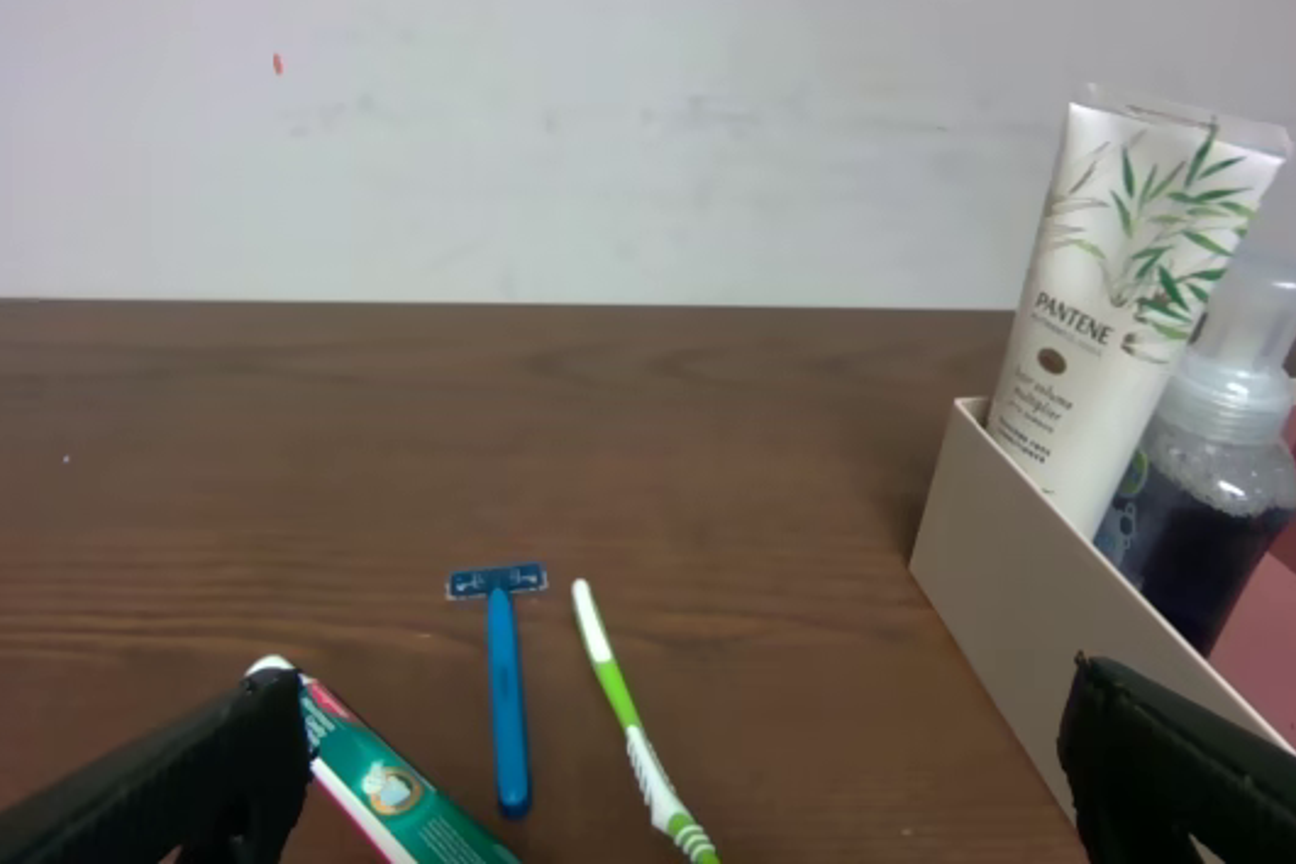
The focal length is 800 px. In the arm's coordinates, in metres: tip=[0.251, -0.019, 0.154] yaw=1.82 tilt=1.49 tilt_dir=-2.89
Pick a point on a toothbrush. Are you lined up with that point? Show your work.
Toothbrush: at (672, 818)
Spot straight below the gripper: below the image
Gap right in the image ≈ 0.011 m
Gap up in the image ≈ 0.085 m
Image right, in the arm's axes = (cos(yaw), sin(yaw)) = (cos(1.82), sin(1.82)) = (-0.247, 0.969)
Image up, in the arm's axes = (-sin(yaw), cos(yaw)) = (-0.969, -0.247)
Move = gap right * image right + gap up * image up = 0.011 * (-0.247, 0.969) + 0.085 * (-0.969, -0.247) = (-0.085, -0.010) m
Goal = tip + move = (0.251, -0.019) + (-0.085, -0.010) = (0.166, -0.029) m
Length of the move = sqrt((-0.085)^2 + (-0.010)^2) = 0.086 m
Lined up (within 0.02 m)? 0.086 >= 0.02, so no
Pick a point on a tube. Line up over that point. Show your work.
Tube: at (1165, 169)
Spot straight below the gripper: below the image
Gap right in the image ≈ 0.145 m
Gap up in the image ≈ 0.178 m
Image right, in the arm's axes = (cos(yaw), sin(yaw)) = (cos(1.82), sin(1.82)) = (-0.247, 0.969)
Image up, in the arm's axes = (-sin(yaw), cos(yaw)) = (-0.969, -0.247)
Move = gap right * image right + gap up * image up = 0.145 * (-0.247, 0.969) + 0.178 * (-0.969, -0.247) = (-0.208, 0.097) m
Goal = tip + move = (0.251, -0.019) + (-0.208, 0.097) = (0.043, 0.078) m
Length of the move = sqrt((-0.208)^2 + 0.097^2) = 0.230 m
Already lined up (within 0.02 m)? 0.230 >= 0.02, so no
